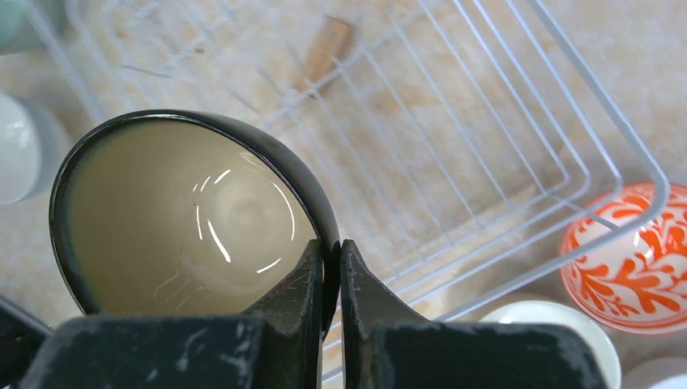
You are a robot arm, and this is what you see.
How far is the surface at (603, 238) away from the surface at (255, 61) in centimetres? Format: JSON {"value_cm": 36.5}
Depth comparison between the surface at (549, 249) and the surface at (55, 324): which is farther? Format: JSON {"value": "surface at (55, 324)"}
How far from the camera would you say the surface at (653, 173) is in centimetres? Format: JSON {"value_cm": 29.7}
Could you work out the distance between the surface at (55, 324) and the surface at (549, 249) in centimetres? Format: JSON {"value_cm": 60.8}
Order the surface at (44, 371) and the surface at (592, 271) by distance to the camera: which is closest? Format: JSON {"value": "surface at (44, 371)"}
